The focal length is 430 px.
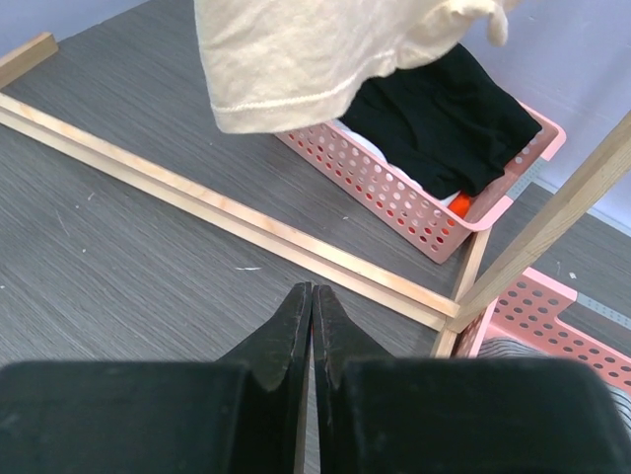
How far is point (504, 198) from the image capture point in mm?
408

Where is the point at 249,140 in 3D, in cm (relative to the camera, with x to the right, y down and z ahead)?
(-8.0, -11.8, 52.5)

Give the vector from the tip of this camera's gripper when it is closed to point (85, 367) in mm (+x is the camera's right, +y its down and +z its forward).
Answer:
(-17, -9, -115)

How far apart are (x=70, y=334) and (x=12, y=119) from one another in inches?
10.36

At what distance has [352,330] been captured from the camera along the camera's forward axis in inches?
3.91

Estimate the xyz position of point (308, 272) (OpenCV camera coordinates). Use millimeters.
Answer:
(-7, 35, 432)

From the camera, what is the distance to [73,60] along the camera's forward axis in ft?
1.86

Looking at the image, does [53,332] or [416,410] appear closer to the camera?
[416,410]

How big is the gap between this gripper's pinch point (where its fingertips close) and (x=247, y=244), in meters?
0.30

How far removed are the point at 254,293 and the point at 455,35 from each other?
27.5 cm

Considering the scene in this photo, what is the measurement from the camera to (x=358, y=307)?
0.42 m

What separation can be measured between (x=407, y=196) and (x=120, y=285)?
0.29 meters

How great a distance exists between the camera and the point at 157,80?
56.4cm

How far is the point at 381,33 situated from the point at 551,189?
405mm

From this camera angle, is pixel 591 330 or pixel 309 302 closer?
pixel 309 302

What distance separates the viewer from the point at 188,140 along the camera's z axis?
51.2cm

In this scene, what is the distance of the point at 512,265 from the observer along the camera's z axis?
296 mm

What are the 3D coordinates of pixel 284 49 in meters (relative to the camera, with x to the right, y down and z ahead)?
(-0.014, -0.086, 0.196)

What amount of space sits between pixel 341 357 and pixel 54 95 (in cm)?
58.6

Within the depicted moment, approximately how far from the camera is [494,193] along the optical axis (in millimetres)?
466

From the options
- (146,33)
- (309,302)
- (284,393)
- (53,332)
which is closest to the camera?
(284,393)

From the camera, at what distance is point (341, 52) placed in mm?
216

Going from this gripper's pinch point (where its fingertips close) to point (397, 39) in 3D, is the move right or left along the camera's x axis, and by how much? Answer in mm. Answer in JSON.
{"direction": "right", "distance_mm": 56}

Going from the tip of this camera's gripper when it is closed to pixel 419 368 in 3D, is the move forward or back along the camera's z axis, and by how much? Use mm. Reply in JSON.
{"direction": "back", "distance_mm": 115}

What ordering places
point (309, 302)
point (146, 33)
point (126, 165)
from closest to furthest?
point (309, 302), point (126, 165), point (146, 33)

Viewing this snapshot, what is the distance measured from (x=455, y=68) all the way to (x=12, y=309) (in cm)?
51.5

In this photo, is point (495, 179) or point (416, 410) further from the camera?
point (495, 179)
